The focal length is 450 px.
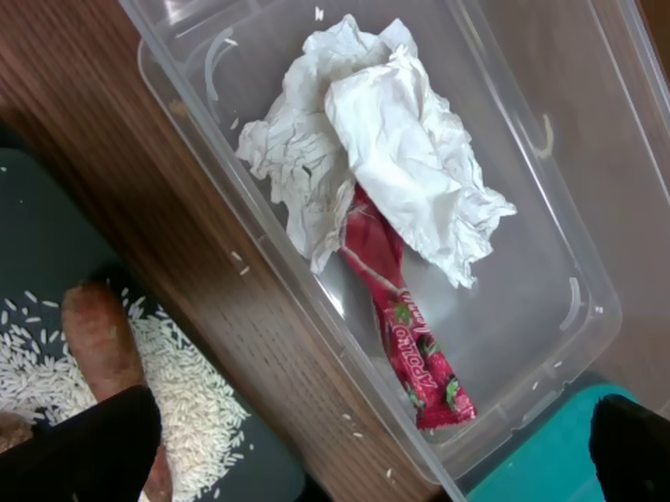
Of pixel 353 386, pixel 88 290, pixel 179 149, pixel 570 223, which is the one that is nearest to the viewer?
pixel 88 290

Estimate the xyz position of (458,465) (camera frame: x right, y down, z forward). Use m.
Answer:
(0.084, 0.146, 0.300)

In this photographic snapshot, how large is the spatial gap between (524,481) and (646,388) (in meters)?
0.120

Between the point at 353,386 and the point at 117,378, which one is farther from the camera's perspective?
the point at 353,386

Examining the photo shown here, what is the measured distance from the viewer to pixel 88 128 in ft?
0.766

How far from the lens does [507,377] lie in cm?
30.6

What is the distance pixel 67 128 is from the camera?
0.760 ft

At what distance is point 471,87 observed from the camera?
28.0cm

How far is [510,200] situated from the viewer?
0.967ft

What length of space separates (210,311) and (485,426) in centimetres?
19.9

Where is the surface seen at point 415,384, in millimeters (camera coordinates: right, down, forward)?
(39, 65, 217)

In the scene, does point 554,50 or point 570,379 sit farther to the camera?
point 570,379

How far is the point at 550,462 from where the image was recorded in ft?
1.051

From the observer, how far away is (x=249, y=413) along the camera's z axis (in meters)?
0.263

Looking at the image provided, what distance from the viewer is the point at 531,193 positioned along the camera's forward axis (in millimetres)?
299

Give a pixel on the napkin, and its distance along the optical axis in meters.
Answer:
[376, 168], 0.227 meters

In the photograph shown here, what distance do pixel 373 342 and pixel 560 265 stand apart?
0.149 m

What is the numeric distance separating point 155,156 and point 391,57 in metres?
0.130
